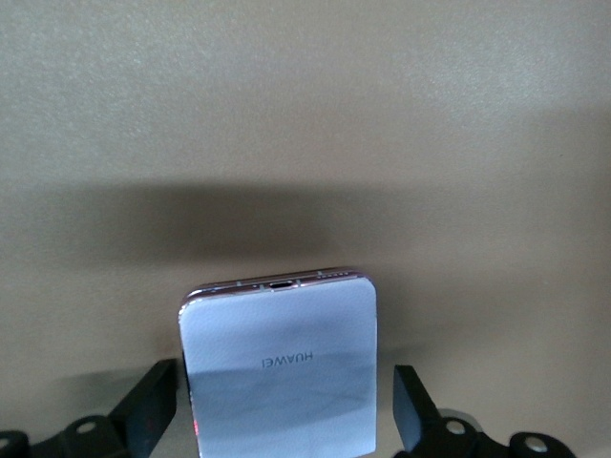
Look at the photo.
Seen from the camera, which is farther off, point (187, 27) or point (584, 44)?
Answer:
Point (584, 44)
In terms of depth, which comes first from the camera: point (2, 128) or point (416, 231)?
Answer:
Point (2, 128)
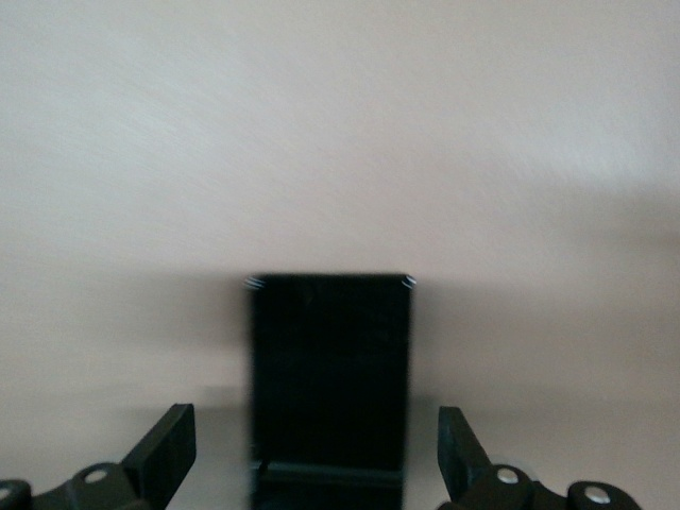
Seen from the camera, which is farther off, point (199, 448) or point (18, 124)?
Answer:
Point (199, 448)
